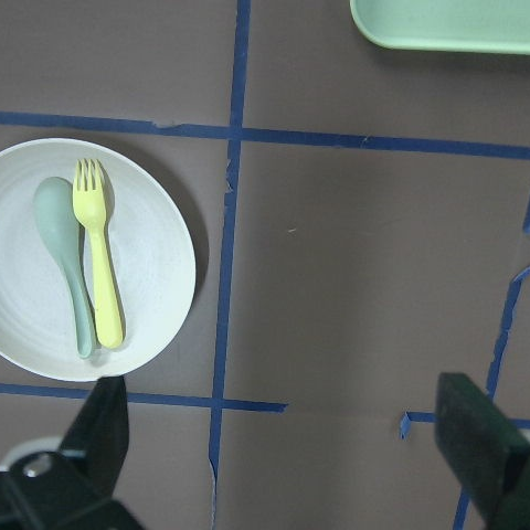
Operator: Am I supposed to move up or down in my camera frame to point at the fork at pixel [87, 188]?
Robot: up
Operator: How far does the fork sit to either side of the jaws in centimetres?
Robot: 13.6 centimetres to the left
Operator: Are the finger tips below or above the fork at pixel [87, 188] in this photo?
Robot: below
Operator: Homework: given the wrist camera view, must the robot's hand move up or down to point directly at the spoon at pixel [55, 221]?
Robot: up
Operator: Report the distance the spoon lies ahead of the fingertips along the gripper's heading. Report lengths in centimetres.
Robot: 24.8 centimetres
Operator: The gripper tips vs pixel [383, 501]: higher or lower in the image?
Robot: higher
